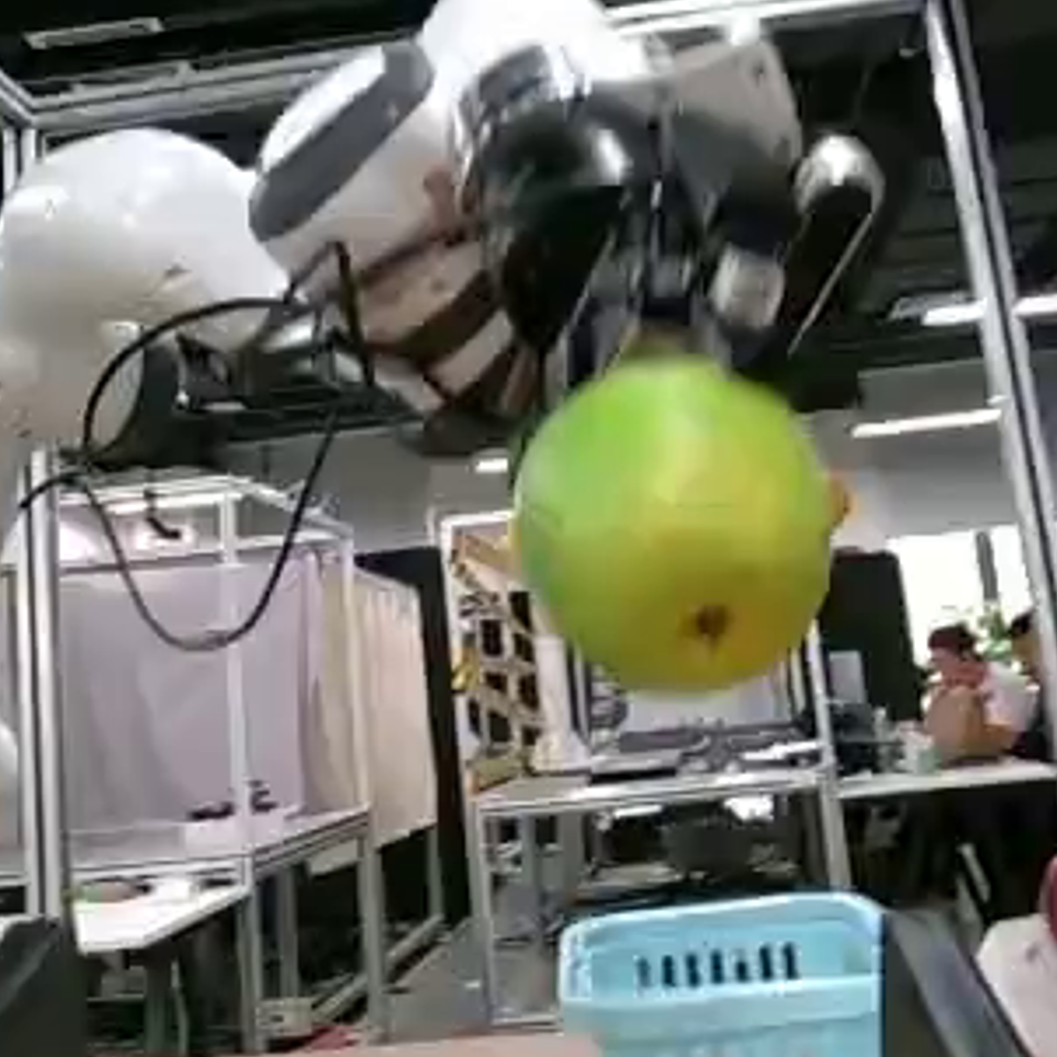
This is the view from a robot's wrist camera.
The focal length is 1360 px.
the light blue basket at [729, 1016] is the destination; in depth from the camera, the fruit at [677, 509] goes farther
Vertical direction in the photo, the fruit at [677, 509] to the light blue basket at [729, 1016]: down.
